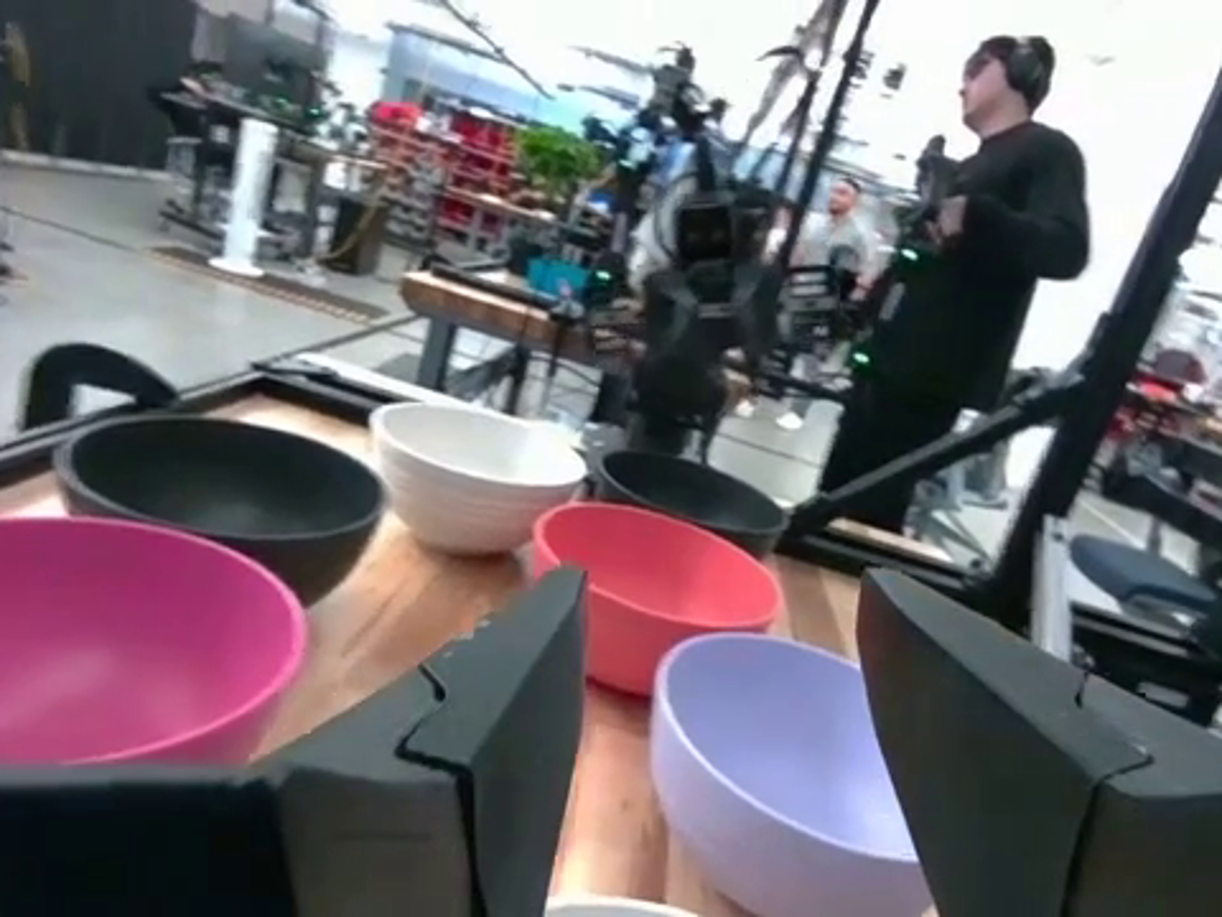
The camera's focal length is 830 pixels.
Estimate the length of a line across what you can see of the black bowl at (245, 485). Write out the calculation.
Actual span ≈ 15.3 cm
Edge pixels: (82, 434), (365, 543)
Span in the image = √((365 - 82)² + (543 - 434)²) = 303 px
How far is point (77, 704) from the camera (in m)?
0.305
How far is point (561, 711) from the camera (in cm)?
8.9
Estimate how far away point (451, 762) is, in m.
0.060
